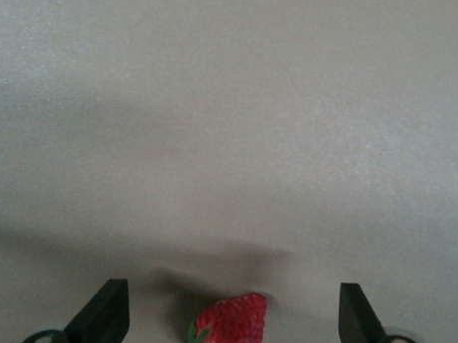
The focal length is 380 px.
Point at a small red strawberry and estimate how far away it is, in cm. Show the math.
Location: (226, 337)
Endpoints: (189, 329), (262, 338)
Size in pixels = √((262 - 189)² + (338 - 329)²) = 74 px
True size ≈ 3.2 cm
Distance = focal length × true size / size in pixels = 380 × 3.2 / 74 = 16.4 cm
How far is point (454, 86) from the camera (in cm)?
18.7
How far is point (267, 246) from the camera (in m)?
0.180
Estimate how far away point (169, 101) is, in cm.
17.0
